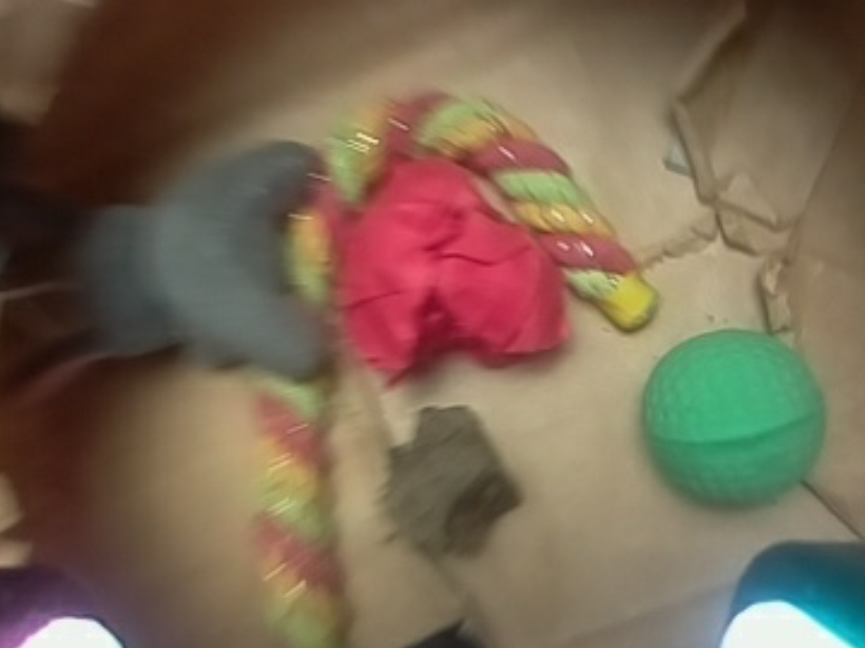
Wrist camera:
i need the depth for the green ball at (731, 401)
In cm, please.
16.8

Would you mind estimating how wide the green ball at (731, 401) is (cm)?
3.8

